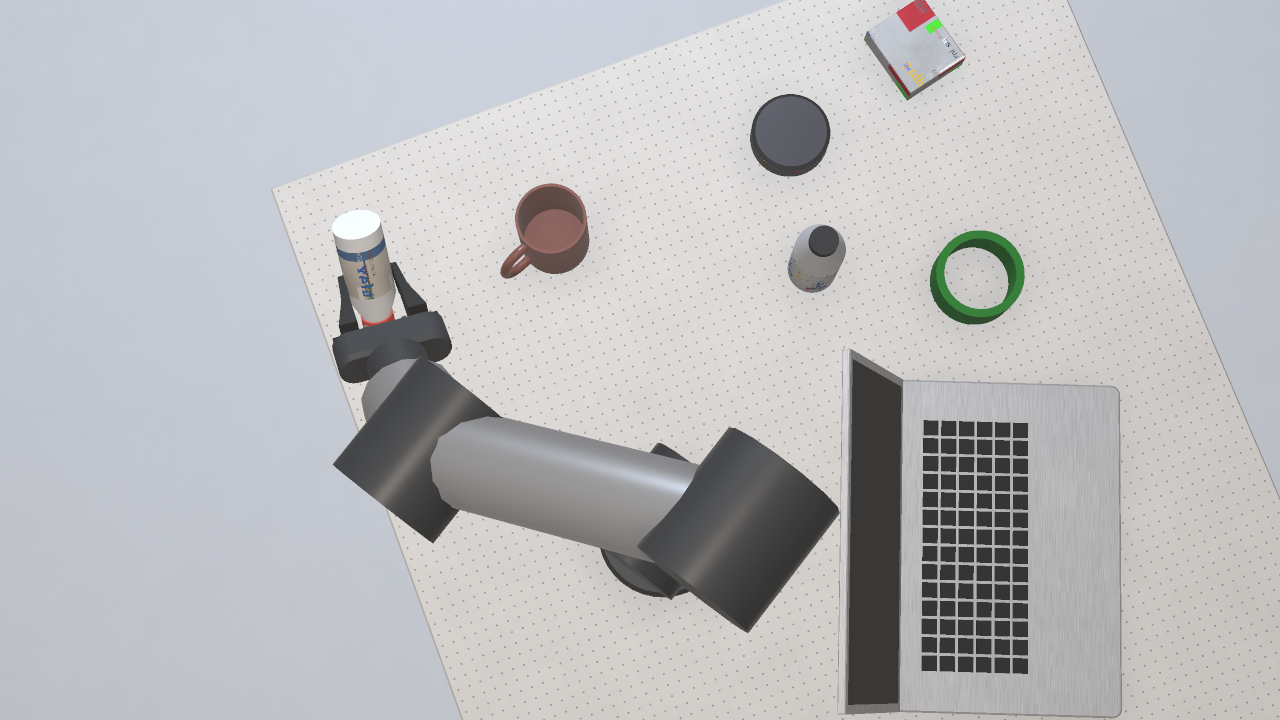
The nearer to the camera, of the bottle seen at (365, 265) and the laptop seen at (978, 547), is the bottle.
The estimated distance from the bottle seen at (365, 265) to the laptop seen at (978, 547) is 0.7 metres.
